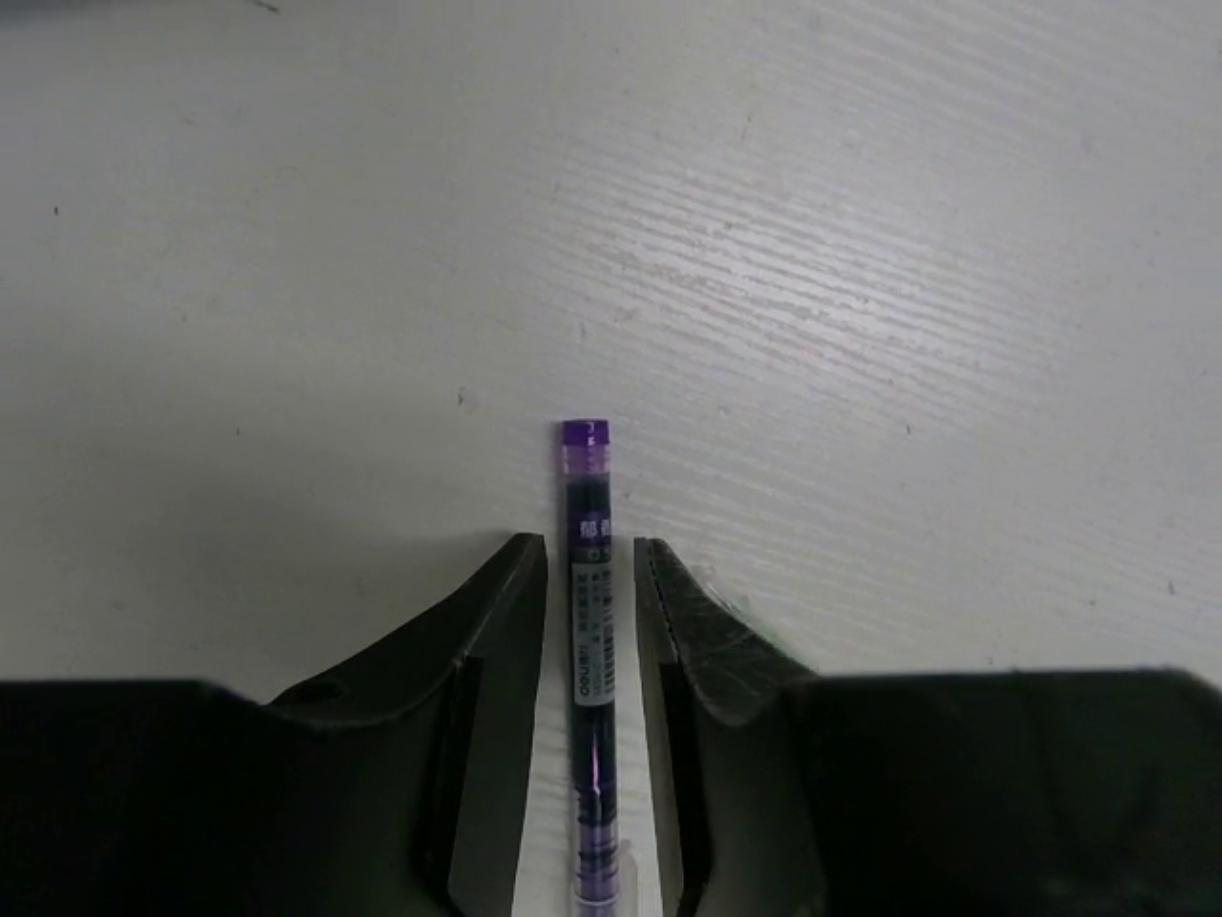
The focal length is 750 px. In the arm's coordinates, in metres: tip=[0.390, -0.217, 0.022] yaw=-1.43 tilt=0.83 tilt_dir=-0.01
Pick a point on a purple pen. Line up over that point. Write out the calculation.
Purple pen: pixel (589, 574)
Spot straight below the gripper: (586, 549)
Gap right in the picture ≈ 0.000 m
Gap up in the picture ≈ -0.005 m
Picture right, in the arm's axes = (cos(yaw), sin(yaw)) = (cos(-1.43), sin(-1.43)) = (0.140, -0.990)
Picture up, in the arm's axes = (-sin(yaw), cos(yaw)) = (0.990, 0.140)
Move = gap right * picture right + gap up * picture up = 0.000 * (0.140, -0.990) + (-0.005) * (0.990, 0.140) = (-0.005, -0.001) m
Goal = tip + move = (0.390, -0.217) + (-0.005, -0.001) = (0.385, -0.218) m
Distance to move = sqrt((-0.005)^2 + (-0.001)^2) = 0.005 m
Lined up before moving (within 0.02 m)? 0.005 < 0.02, so yes
